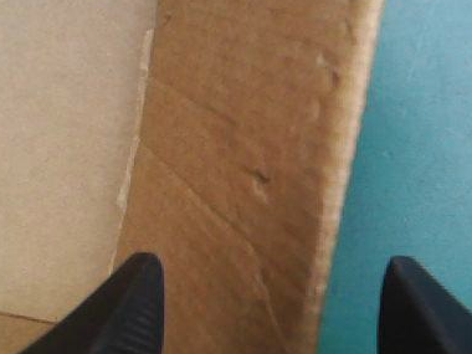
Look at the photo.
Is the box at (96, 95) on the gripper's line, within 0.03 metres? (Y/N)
N

